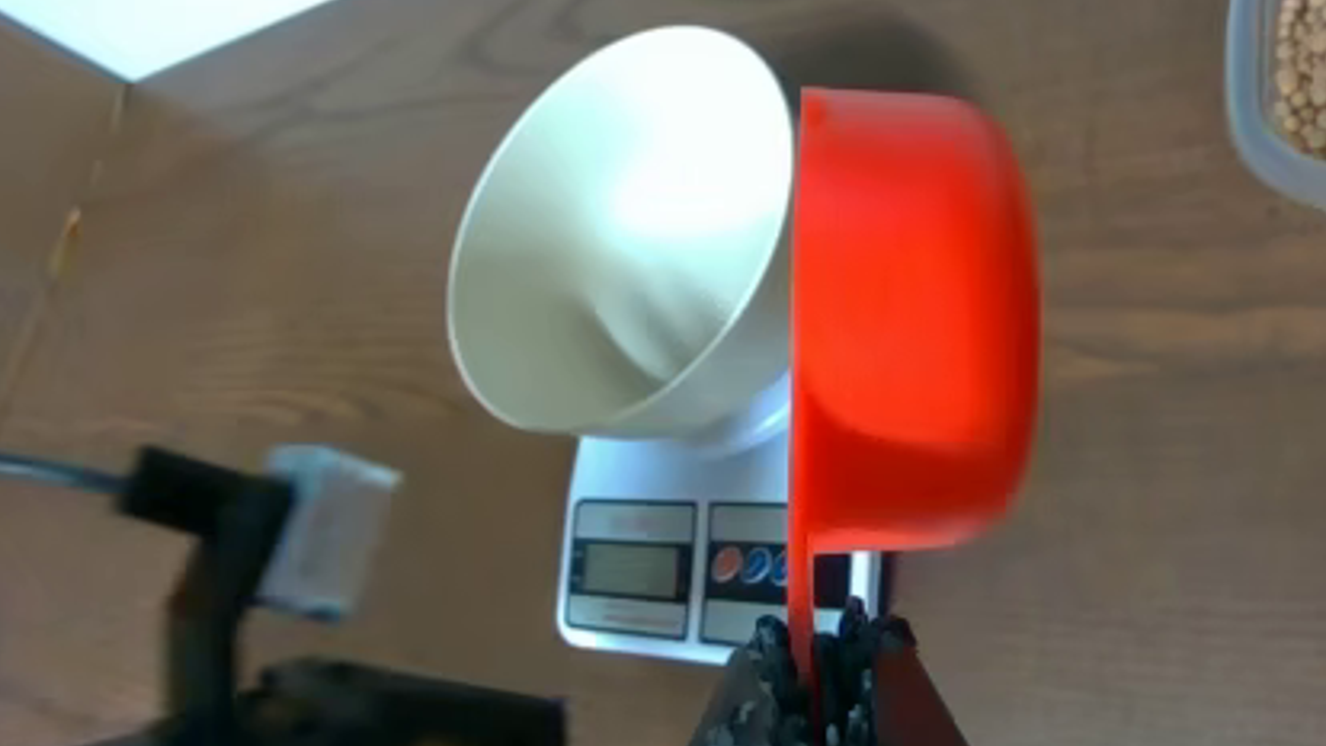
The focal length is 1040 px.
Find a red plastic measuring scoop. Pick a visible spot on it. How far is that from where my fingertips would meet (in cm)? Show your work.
Where the fingertips would meet: at (788, 728), depth ~ 9.5 cm
Red plastic measuring scoop: at (917, 318), depth ~ 9.2 cm
Forward = object depth - fingertip depth = 9.2 - 9.5 = -0.3 cm
Right of the fingertips ~ 1.1 cm
Down from the fingertips ~ -3.7 cm
Total distance = sqrt(forward**2 + right**2 + down**2) = sqrt((-0.3)**2 + 1.1**2 + (-3.7)**2) = 3.9 cm
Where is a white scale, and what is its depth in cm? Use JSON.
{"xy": [677, 501], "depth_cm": 43.3}
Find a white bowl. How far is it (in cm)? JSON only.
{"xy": [619, 254], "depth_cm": 46.7}
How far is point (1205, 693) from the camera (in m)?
0.324
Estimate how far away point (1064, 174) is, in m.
0.414
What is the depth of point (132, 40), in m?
0.914
